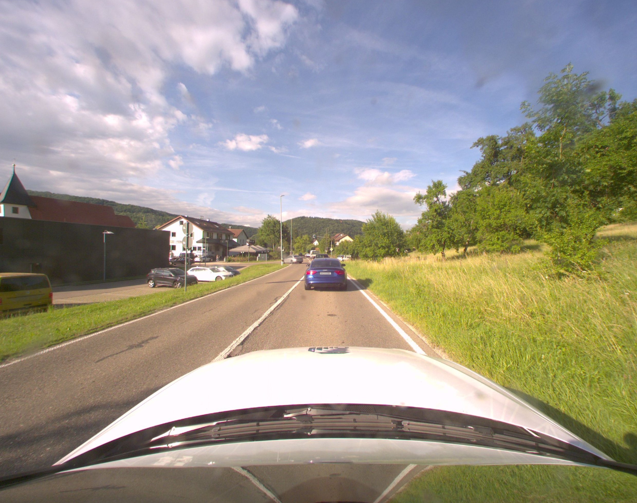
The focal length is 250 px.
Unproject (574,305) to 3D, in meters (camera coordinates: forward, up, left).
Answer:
(4.65, -1.03, -4.95)

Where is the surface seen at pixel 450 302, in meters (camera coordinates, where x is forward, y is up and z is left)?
(6.96, -1.43, -3.76)

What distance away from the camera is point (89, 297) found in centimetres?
1703

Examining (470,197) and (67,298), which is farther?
(470,197)

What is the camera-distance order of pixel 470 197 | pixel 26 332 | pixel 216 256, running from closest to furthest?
pixel 26 332 → pixel 470 197 → pixel 216 256

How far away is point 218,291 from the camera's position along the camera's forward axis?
34.6 ft

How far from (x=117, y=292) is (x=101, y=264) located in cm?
1115

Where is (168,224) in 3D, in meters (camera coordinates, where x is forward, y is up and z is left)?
(58.13, 6.16, 34.13)

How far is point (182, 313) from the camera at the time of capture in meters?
6.75

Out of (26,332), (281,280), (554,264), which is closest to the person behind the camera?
(26,332)

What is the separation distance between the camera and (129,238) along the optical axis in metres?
29.4

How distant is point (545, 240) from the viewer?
688cm

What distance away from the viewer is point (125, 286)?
2214 centimetres

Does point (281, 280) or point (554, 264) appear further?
point (281, 280)

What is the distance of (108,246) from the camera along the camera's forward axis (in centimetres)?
2729

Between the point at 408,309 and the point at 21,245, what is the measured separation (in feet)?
99.6

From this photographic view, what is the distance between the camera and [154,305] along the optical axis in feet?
25.8

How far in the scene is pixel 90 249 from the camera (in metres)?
25.7

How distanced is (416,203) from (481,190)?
8230mm

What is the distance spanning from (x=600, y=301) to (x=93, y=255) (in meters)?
35.3

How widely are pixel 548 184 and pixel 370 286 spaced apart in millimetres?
7116

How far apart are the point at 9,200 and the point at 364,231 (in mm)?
76742

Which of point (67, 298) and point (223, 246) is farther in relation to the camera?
point (223, 246)
